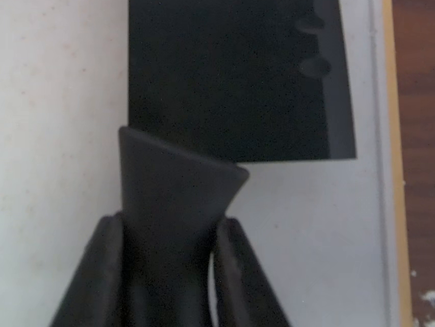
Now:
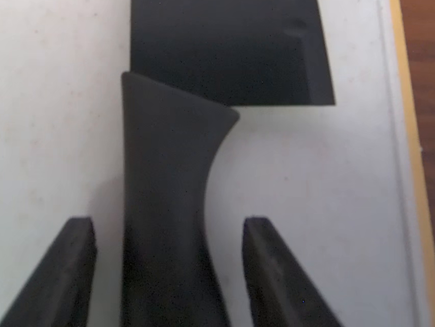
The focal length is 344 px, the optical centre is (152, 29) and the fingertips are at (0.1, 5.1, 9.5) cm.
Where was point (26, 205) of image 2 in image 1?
[27, 271]
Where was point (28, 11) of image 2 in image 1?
[12, 70]
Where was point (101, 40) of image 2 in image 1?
[90, 97]
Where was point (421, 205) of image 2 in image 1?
[401, 239]
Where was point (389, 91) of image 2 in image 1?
[379, 131]
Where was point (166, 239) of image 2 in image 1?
[164, 299]
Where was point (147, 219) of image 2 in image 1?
[147, 286]
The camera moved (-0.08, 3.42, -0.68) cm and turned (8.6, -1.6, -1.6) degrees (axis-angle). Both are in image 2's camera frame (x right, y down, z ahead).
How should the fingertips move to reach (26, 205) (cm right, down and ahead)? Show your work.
Match in image 1: (27, 271)
Lens distortion: small
With the camera's turn undone = (27, 271) rotated by (-8.6, 1.6, 1.6) degrees = (14, 351)
Parallax in y = 351 - 205 = 146 px
Pixels from centre = 351 - 29 = 322 px
Depth = (focal length × move down - pixels from centre × move ahead) / parallax = (344 × 3.42 - 322 × (-0.68)) / 146 = (1176.48 - (-218.96)) / 146 = 1395.44 / 146 = 9.6 cm
Right of the camera ≈ -3.5 cm
Down from the camera ≈ 4.6 cm
From the fingertips = (right, down, depth) - fingertips = (-3.5, 4.6, 9.6) - (0.1, 5.1, 9.5) = (-3.6, -0.5, 0.1) cm
Between the fingers? maybe
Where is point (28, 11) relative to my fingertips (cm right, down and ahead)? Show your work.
Match in image 1: (12, 70)
Lens distortion: small
With the camera's turn undone = (12, 70) rotated by (-8.6, 1.6, 1.6) degrees = (17, 119)
Parallax in y = 119 - 11 = 108 px
Pixels from centre = 119 - 29 = 90 px
Depth = (focal length × move down - pixels from centre × move ahead) / parallax = (344 × 3.42 - 90 × (-0.68)) / 108 = (1176.48 - (-61.2)) / 108 = 1237.68 / 108 = 11.5 cm
Right of the camera = (x - centre x) × depth / focal length = (28 - 152) × 11.5 / 344 = -4.1 cm
Down from the camera = (y - centre y) × depth / focal length = (11 - 29) × 11.5 / 344 = -0.6 cm
From the fingertips = (right, down, depth) - fingertips = (-4.1, -0.6, 11.5) - (0.1, 5.1, 9.5) = (-4.2, -5.7, 2.0) cm
Between the fingers? no
